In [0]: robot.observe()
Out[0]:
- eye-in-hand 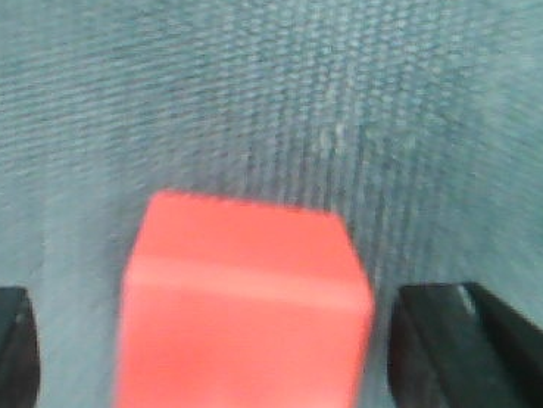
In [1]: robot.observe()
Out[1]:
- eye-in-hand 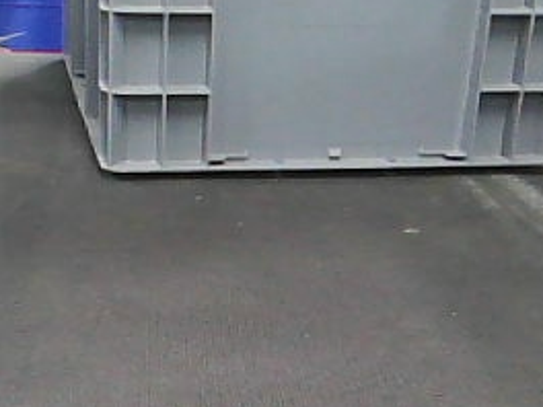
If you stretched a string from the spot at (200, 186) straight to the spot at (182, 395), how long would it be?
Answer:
35.4cm
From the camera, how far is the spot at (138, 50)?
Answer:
80.1cm
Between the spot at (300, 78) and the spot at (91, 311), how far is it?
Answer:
33.3cm
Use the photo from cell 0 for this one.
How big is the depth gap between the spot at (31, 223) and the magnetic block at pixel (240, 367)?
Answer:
3.3cm
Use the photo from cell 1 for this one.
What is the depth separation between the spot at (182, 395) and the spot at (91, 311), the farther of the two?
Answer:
9.1cm
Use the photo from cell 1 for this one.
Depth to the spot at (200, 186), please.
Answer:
82.3cm
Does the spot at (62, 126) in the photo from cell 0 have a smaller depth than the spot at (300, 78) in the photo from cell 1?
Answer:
Yes
